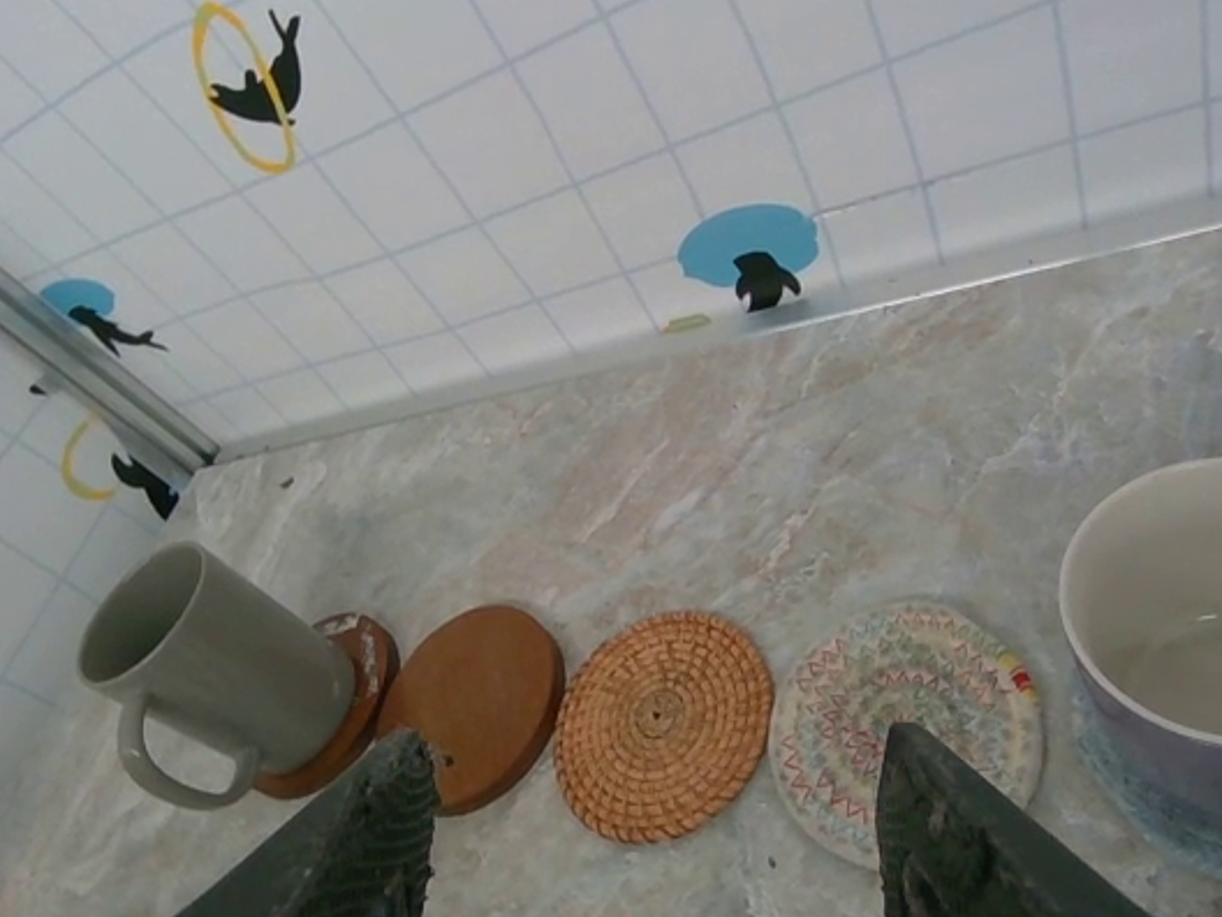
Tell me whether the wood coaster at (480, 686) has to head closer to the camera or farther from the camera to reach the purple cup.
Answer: closer
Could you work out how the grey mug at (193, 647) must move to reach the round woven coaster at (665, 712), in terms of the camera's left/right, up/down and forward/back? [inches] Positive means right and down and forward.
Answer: [8.6, 1.0, -0.6]
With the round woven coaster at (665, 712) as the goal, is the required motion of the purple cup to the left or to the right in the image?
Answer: left
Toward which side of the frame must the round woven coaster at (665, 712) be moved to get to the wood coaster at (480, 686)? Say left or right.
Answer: left
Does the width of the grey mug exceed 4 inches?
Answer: Yes.
